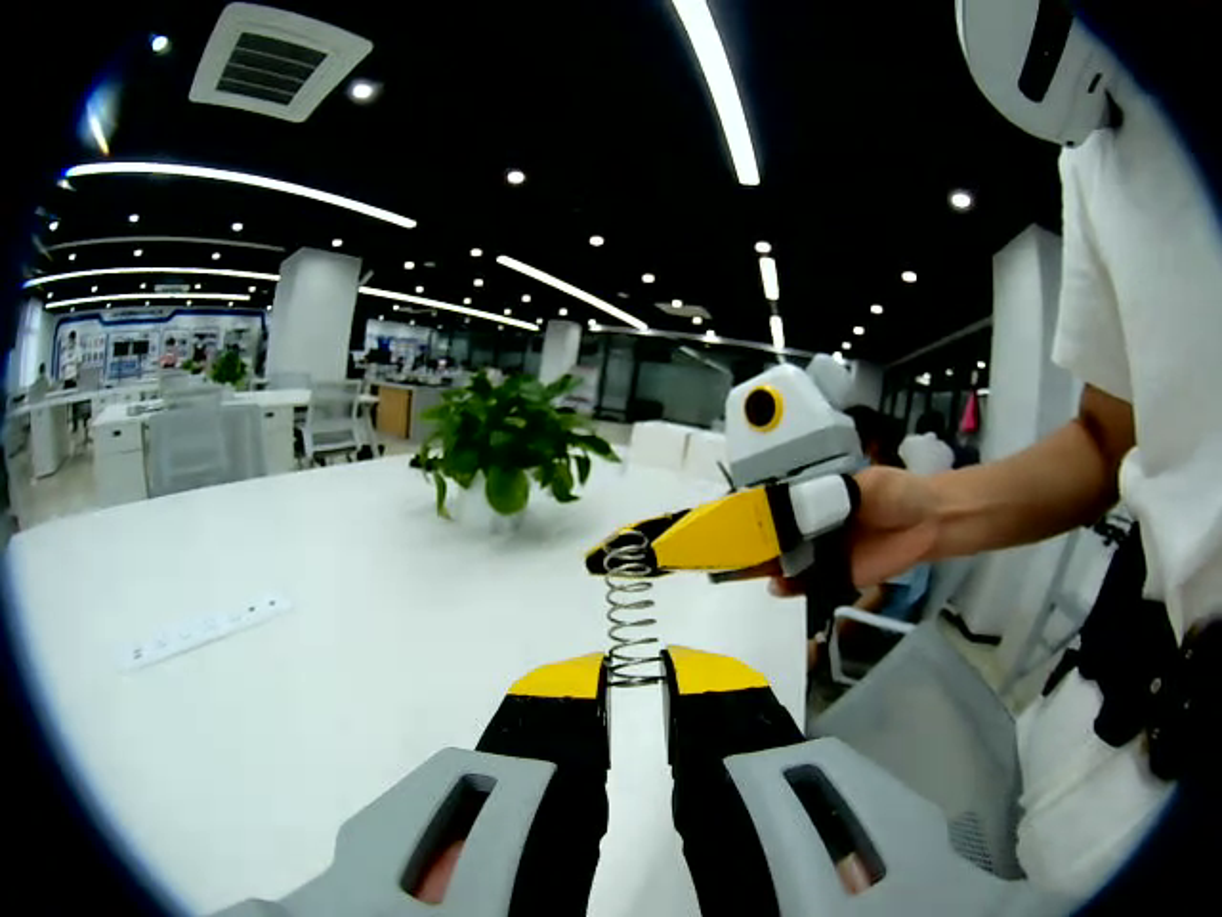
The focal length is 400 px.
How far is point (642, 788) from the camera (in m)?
0.253
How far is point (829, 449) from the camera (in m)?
0.200
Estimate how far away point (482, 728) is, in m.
0.289
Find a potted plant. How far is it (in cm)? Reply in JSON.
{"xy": [503, 434], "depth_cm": 61.3}
